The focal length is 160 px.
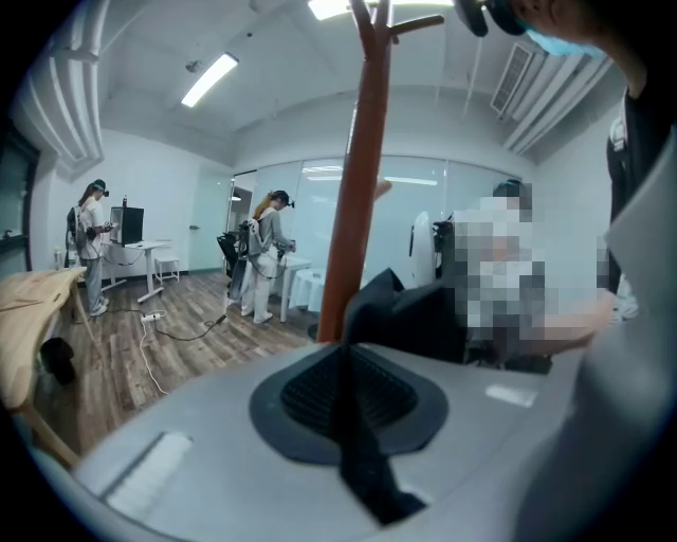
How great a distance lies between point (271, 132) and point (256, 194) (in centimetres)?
140.8

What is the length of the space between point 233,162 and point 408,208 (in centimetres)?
411.8

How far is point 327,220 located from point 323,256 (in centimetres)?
54.8

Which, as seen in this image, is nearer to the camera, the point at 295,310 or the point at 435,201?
the point at 435,201

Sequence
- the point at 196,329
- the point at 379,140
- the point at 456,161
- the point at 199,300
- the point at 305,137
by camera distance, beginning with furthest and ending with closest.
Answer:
the point at 305,137, the point at 199,300, the point at 456,161, the point at 196,329, the point at 379,140

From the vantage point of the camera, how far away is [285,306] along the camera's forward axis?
191.5 cm

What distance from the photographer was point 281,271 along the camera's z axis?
1.88 metres

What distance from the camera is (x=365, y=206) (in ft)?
0.42

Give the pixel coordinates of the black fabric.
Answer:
[359, 435]

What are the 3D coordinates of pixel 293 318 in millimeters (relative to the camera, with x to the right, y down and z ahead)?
(-653, 716, 2114)

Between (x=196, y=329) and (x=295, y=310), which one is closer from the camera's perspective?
(x=196, y=329)

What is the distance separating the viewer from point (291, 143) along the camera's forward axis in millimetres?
2479

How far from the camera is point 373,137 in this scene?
0.12 metres

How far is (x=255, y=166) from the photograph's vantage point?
285.3 cm

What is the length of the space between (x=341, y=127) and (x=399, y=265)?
7.859 feet

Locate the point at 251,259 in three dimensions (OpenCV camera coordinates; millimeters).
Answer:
(-962, -75, 1588)

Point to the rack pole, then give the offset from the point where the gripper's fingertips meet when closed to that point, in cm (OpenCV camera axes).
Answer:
[357, 181], offset (0.6, -12.7, 1.7)

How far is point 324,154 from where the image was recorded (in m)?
2.28

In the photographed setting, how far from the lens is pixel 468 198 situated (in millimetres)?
1657
